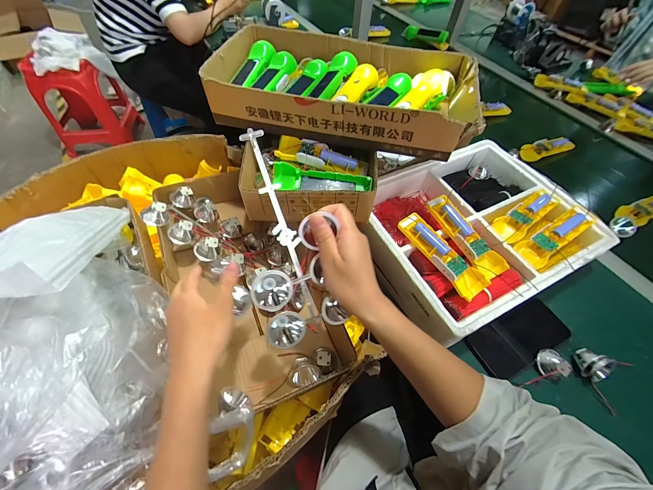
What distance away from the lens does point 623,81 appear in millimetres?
897

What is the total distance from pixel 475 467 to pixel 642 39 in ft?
4.978

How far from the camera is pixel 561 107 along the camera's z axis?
892mm

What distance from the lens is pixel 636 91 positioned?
94.6 centimetres

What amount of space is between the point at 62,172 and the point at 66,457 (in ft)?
1.877

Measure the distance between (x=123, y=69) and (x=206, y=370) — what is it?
1.376 m

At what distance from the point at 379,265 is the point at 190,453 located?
37.7 cm

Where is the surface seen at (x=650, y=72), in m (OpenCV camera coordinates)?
(0.940, -0.500, 0.818)

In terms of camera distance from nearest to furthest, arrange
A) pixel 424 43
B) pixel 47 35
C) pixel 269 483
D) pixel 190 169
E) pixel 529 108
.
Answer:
pixel 190 169 < pixel 269 483 < pixel 529 108 < pixel 424 43 < pixel 47 35

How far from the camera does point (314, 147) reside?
49.8 centimetres

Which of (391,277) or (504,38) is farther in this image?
(504,38)

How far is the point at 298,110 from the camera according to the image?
0.439 m

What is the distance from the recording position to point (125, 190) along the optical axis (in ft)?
2.060

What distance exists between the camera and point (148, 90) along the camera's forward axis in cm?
119.7

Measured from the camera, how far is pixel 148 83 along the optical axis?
1.178 meters

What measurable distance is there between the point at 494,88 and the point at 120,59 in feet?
4.951

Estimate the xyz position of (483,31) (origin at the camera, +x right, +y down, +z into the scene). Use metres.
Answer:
(0.629, -0.858, 1.131)

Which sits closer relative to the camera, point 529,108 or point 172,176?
point 172,176

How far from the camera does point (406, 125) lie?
0.411 meters

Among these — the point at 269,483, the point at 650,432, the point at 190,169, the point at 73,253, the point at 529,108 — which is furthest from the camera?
the point at 529,108

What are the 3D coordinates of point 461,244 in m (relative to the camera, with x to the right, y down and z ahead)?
(0.221, -0.001, 0.464)

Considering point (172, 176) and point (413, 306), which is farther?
point (172, 176)

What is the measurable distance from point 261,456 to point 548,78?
1.272m
